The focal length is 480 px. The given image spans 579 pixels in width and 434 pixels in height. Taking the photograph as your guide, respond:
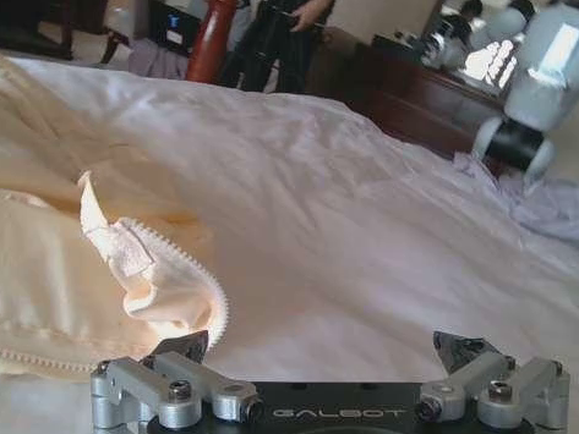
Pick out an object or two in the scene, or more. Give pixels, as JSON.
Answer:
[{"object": "clothes", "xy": [12, 252]}]

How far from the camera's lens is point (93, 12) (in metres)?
4.738

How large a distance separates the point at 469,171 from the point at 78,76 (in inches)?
41.63

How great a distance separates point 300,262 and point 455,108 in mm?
2691

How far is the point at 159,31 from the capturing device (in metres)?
2.818

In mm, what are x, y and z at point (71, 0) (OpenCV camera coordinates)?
(-1553, -1547, 3475)

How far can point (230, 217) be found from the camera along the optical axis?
0.520 meters

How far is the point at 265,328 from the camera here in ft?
1.168

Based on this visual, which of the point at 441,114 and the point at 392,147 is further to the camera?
the point at 441,114

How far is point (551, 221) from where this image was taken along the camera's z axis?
3.615ft

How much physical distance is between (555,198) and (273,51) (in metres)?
1.510

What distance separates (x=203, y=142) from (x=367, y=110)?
2618 mm

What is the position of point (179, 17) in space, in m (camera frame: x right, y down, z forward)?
(-0.615, -1.118, 2.722)

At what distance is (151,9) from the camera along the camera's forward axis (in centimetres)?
276.6

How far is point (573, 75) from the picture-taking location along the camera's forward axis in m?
1.498

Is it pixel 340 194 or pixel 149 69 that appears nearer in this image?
pixel 340 194

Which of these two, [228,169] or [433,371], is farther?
[228,169]

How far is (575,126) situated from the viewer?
2984 millimetres
